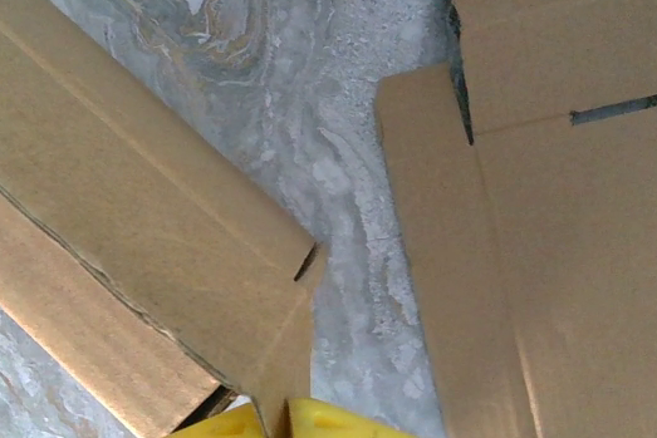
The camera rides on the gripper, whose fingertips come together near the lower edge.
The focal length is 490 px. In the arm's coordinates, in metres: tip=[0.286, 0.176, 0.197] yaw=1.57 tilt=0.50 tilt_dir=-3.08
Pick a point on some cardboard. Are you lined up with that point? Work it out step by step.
Cardboard: pixel (540, 225)
Where the gripper would land: (289, 319)
Offset right in the image ≈ 0.134 m
Offset up in the image ≈ 0.049 m
Image right, in the arm's axes = (cos(yaw), sin(yaw)) = (cos(1.57), sin(1.57)) = (0.001, 1.000)
Image up, in the arm's axes = (-sin(yaw), cos(yaw)) = (-1.000, 0.001)
Move = offset right · image right + offset up · image up = 0.134 · (0.001, 1.000) + 0.049 · (-1.000, 0.001) = (-0.049, 0.134) m
New position = tip + move = (0.286, 0.176) + (-0.049, 0.134) = (0.237, 0.310) m
Length of the move = √((-0.049)² + 0.134²) = 0.143 m
Lined up (within 0.02 m)? 0.143 ≥ 0.02, so no
